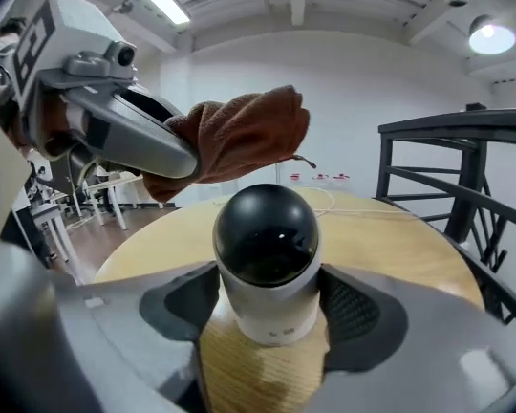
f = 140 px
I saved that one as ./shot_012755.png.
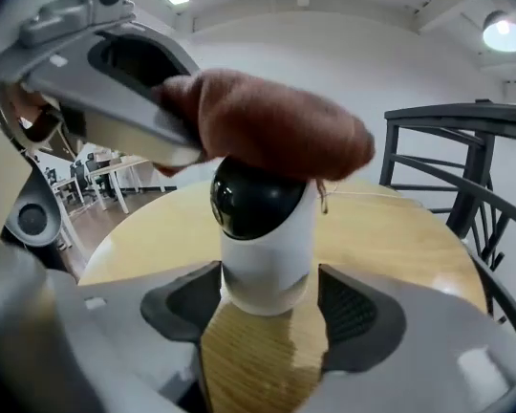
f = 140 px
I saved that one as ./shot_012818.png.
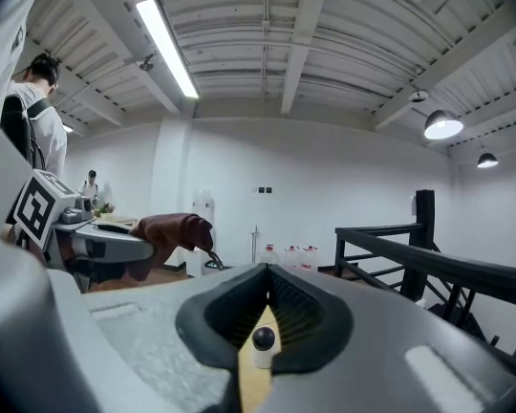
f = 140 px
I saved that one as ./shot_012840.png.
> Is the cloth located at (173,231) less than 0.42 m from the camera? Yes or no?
Yes.
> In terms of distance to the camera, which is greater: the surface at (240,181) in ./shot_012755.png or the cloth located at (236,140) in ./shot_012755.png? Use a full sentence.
Of the surface at (240,181) in ./shot_012755.png and the cloth located at (236,140) in ./shot_012755.png, the one sitting further away is the surface at (240,181) in ./shot_012755.png.
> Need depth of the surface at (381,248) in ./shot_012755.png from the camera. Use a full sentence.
In camera coordinates, the surface at (381,248) in ./shot_012755.png has a depth of 0.16 m.
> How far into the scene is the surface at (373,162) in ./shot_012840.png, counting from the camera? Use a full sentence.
Judging by eye, the surface at (373,162) in ./shot_012840.png is 2.03 m from the camera.
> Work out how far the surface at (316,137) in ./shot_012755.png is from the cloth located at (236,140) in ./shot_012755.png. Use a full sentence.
As the crow flies, the surface at (316,137) in ./shot_012755.png to the cloth located at (236,140) in ./shot_012755.png is 1.90 m.
